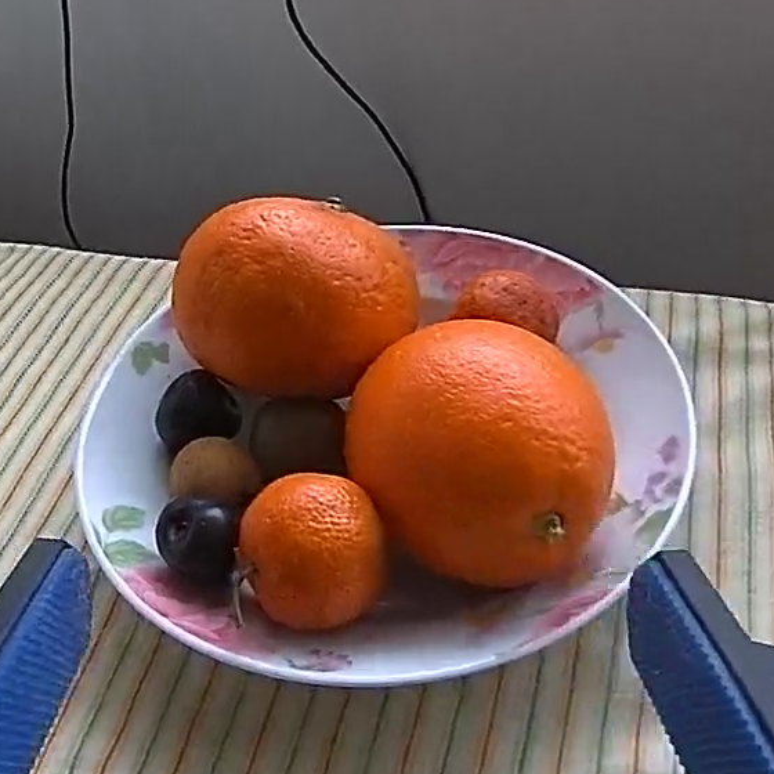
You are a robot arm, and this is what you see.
Turn the photo upside down with a half-turn. Is the big orange at x=480, y=437 then to the left or right of the small dark fruit at x=195, y=405?
Left

If this photo is mirrored horizontally, which side of the big orange at x=480, y=437 will the small dark fruit at x=195, y=405 be on, left or right?
Right

